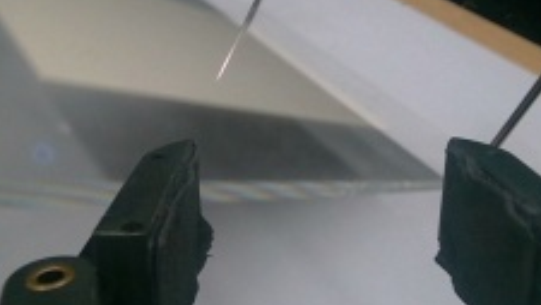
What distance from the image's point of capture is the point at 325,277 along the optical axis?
9.19 inches

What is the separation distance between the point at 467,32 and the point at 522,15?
61.36 inches

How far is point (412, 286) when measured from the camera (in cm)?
23.5

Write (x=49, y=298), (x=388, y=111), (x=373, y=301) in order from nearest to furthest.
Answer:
1. (x=49, y=298)
2. (x=373, y=301)
3. (x=388, y=111)

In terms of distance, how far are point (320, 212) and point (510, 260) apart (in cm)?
18.8

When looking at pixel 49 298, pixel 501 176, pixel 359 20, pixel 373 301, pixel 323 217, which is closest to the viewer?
pixel 49 298

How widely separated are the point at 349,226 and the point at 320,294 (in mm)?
44

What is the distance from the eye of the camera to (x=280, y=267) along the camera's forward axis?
234 millimetres

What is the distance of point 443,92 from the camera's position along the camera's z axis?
36.8 centimetres

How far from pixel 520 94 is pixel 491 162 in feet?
1.08

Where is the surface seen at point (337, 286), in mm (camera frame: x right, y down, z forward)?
(30, 59, 230)

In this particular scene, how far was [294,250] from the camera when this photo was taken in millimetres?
242

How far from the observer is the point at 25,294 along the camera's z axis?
0.206ft

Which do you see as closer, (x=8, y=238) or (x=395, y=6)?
(x=8, y=238)

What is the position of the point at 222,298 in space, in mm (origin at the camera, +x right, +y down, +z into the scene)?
(-20, 61, 219)

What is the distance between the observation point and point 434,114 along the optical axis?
1.131ft

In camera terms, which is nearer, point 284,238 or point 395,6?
point 284,238

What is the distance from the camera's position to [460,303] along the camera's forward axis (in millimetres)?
231

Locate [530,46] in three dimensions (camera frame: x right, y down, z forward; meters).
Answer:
(0.247, -0.101, 0.491)

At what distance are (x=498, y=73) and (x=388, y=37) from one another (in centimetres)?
9.0

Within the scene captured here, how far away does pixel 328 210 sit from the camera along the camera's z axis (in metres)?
0.27

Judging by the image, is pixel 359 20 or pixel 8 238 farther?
pixel 359 20
